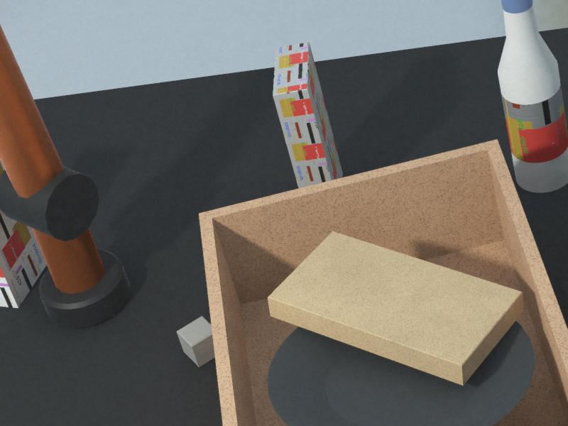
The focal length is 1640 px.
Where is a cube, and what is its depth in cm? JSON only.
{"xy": [197, 341], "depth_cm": 160.3}
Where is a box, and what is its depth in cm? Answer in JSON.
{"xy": [397, 307], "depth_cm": 144.7}
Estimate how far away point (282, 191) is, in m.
1.806
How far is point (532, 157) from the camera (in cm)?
167.8
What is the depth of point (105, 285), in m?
1.694
